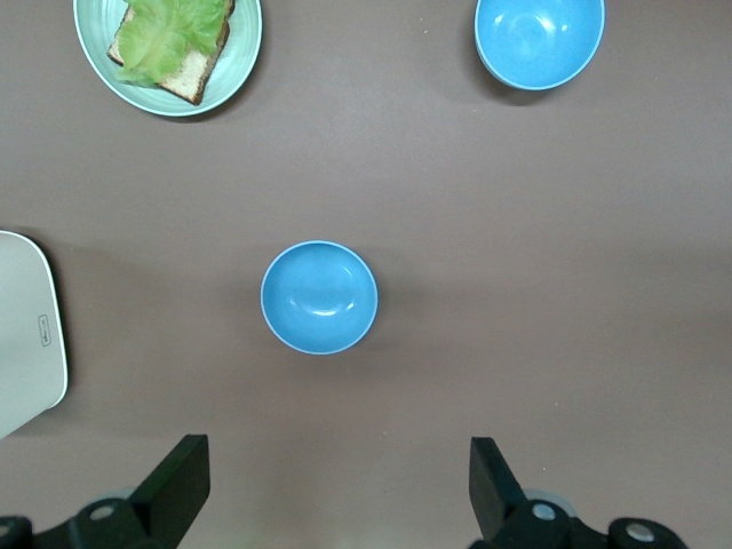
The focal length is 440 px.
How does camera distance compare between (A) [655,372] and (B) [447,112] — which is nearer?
(B) [447,112]

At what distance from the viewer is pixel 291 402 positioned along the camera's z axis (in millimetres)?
590

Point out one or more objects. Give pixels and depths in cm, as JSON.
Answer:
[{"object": "brighter blue bowl", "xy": [539, 40], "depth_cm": 49.6}]

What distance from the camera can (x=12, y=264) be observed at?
0.489 m

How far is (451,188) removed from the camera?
53.3 centimetres

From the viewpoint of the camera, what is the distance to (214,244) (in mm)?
544

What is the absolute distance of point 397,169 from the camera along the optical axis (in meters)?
0.528

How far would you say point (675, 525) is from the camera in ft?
2.084

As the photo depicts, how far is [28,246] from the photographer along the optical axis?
1.713 feet

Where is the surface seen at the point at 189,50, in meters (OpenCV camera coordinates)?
(-0.198, -0.252, 0.484)

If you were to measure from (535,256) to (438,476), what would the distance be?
0.329m

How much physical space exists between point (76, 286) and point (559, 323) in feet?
2.025

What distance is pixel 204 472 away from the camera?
147 mm

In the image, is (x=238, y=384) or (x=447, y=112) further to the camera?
(x=238, y=384)

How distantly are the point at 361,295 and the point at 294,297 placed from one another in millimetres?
84

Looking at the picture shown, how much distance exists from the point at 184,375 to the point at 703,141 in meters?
0.707

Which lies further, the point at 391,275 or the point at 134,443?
the point at 134,443

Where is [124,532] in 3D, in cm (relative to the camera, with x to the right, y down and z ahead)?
(-5.3, 5.5, 9.6)
